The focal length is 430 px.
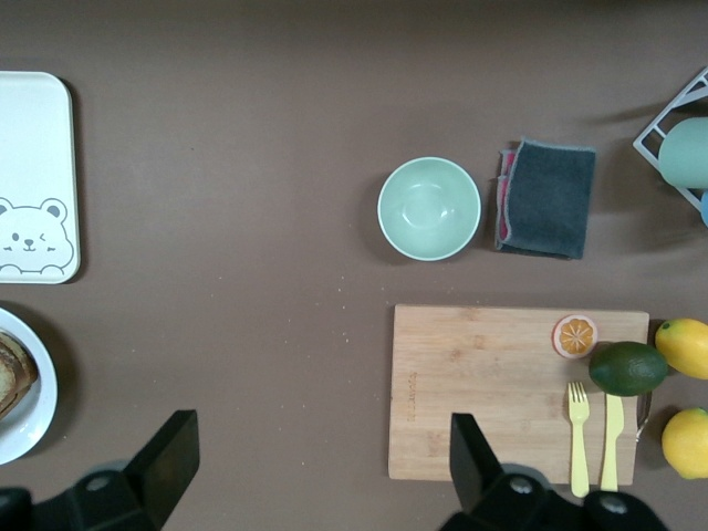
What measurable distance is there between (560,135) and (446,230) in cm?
19.2

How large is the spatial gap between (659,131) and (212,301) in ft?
2.007

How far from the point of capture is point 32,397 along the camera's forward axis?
570 mm

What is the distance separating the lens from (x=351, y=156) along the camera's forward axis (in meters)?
0.547

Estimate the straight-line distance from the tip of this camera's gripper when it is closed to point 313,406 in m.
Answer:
0.439

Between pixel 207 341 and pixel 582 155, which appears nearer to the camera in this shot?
pixel 582 155

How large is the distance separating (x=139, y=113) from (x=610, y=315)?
0.658 m

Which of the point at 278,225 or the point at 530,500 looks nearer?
the point at 530,500

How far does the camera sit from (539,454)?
22.38 inches

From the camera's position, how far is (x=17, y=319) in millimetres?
541

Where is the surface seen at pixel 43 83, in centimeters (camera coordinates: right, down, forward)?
(-39.5, -23.2, 53.5)

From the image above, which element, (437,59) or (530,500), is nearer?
(530,500)

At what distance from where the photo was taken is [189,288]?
0.567 metres

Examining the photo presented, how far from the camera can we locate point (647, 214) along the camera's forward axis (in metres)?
0.549

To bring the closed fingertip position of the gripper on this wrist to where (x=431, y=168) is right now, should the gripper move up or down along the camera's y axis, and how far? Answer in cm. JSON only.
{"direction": "up", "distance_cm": 17.7}

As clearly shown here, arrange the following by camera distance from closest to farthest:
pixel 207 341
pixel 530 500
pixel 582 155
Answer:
pixel 530 500 < pixel 582 155 < pixel 207 341

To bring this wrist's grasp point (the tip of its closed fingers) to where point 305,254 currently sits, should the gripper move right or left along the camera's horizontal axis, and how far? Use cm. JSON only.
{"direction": "left", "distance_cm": 5.6}

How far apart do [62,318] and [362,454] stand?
44.7 centimetres

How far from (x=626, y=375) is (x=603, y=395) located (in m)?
0.075

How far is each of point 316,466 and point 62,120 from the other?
564 millimetres

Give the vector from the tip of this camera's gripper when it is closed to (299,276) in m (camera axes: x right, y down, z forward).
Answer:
(-0.065, -0.048, 0.399)

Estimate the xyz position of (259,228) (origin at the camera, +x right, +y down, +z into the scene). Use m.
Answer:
(-0.127, -0.051, 0.557)

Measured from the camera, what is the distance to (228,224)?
1.829 feet

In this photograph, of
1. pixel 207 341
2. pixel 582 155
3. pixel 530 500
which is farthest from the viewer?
pixel 207 341

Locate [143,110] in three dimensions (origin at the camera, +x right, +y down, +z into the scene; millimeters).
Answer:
(-274, -202, 544)

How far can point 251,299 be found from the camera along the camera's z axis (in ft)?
1.860

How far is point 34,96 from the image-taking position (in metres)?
0.538
